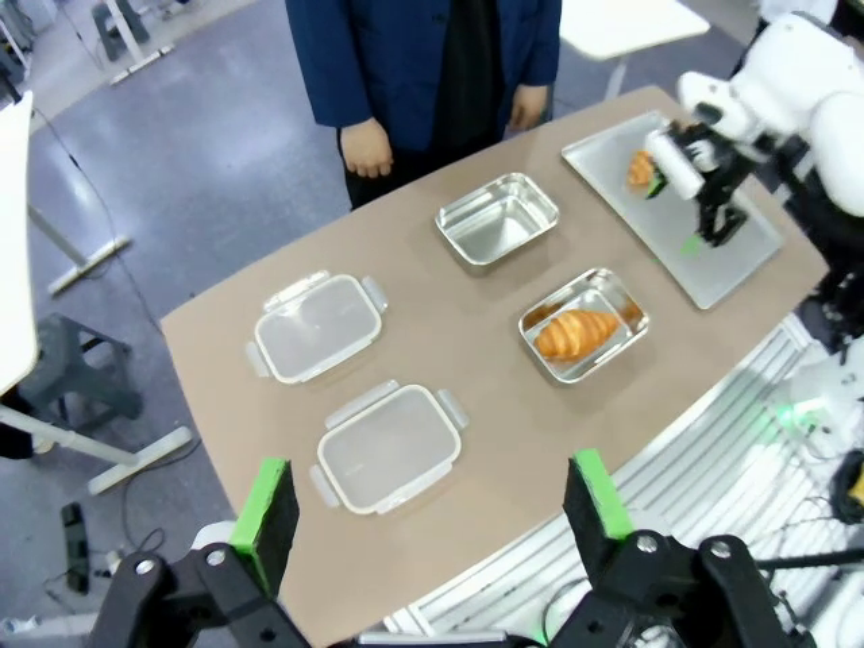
How wide do my fingers need to spread to hold the croissant-shaped bread at (574, 334)?
(A) 15.5cm (B) 7.4cm
B
